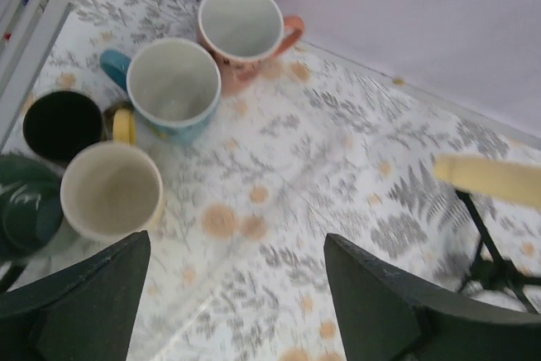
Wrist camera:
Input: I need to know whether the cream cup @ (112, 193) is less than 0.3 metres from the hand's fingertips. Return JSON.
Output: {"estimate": true}
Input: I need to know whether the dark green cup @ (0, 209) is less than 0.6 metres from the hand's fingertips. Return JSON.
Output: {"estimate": true}
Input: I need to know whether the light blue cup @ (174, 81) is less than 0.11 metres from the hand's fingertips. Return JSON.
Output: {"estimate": false}
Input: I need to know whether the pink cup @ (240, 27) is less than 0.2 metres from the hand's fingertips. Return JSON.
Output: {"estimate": false}
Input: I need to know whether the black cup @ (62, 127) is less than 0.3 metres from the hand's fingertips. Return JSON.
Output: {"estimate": true}
